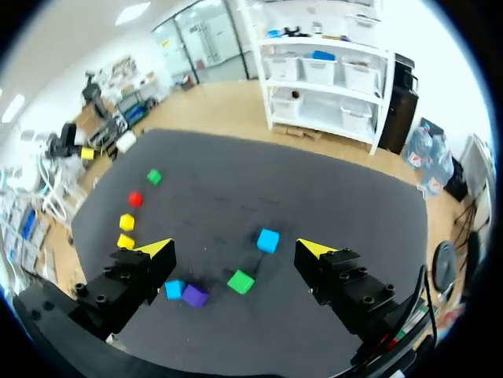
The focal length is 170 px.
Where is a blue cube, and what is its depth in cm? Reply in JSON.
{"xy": [268, 242], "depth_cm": 26.2}
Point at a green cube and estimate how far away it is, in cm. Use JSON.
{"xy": [241, 283], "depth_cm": 22.9}
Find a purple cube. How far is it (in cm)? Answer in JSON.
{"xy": [192, 295], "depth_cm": 22.4}
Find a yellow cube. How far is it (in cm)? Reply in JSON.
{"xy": [126, 224], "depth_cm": 36.0}
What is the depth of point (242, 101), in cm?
234.1
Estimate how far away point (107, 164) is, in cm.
232.4
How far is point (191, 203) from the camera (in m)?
0.389
